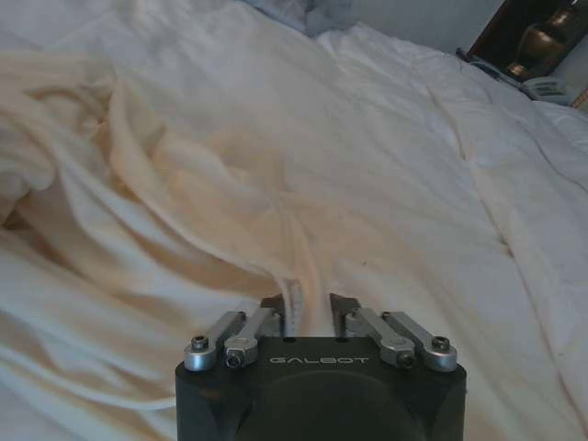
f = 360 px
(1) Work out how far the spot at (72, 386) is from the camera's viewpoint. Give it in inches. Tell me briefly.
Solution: The range from the camera to the spot at (72, 386) is 7.0 inches.
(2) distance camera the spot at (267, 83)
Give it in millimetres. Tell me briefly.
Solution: Relative to the camera, the spot at (267, 83) sits at a depth of 552 millimetres.
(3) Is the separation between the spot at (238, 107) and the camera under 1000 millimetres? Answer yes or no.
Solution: yes
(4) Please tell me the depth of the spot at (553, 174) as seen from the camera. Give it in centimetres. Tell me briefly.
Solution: Along the camera's viewing axis, the spot at (553, 174) is 63.5 centimetres out.
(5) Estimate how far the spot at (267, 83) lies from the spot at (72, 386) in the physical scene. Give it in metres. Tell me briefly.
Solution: The distance separating the spot at (72, 386) and the spot at (267, 83) is roughly 0.483 metres.
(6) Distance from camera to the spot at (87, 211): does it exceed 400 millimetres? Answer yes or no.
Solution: no
